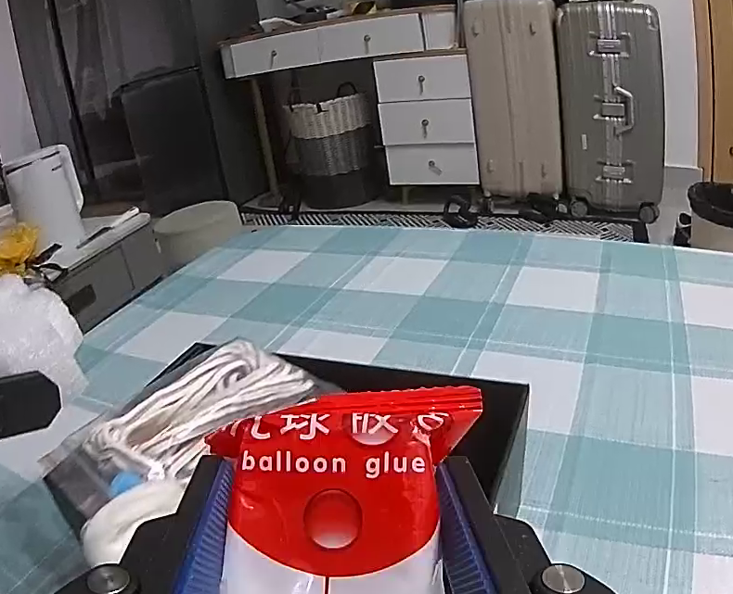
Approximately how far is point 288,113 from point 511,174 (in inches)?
35.09

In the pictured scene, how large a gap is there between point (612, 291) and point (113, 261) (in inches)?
38.51

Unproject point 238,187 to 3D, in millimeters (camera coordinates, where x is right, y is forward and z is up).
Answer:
(-545, 2389, 476)

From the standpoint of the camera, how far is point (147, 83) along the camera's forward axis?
7.476 feet

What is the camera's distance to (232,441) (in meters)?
0.113

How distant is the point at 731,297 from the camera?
41.2 centimetres

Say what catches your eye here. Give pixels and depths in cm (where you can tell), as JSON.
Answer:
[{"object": "box", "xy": [502, 423]}, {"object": "cord bag", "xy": [177, 423]}, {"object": "foam", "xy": [19, 331], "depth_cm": 17.5}]

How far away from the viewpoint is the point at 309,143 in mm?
2129

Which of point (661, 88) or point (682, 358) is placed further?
point (661, 88)

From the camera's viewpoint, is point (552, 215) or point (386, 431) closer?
point (386, 431)

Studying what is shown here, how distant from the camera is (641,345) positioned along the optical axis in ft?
1.220

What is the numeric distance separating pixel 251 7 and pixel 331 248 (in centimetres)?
220.3

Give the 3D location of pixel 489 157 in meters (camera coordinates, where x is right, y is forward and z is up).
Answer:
(0.427, 1.908, 0.483)

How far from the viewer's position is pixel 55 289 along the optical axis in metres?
0.949

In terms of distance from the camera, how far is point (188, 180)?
2.414 meters

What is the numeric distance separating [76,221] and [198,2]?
143.3 centimetres

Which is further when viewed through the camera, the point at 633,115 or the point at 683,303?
the point at 633,115

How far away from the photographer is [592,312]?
1.384 ft
